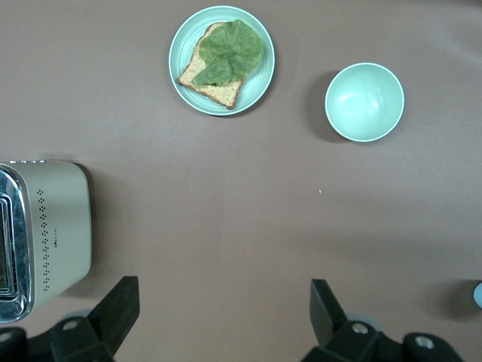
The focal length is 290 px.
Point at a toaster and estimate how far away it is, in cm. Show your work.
Pixel: (46, 230)
Edges: (45, 161), (45, 302)
Apparent span = 302 - 161 = 141 px
Actual span ≈ 24.4 cm
Distance from the camera = focal length × actual span / apparent span = 290 × 24.4 / 141 = 50.2 cm
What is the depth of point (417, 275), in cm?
57.9
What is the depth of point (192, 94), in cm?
56.4
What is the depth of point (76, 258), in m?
0.550
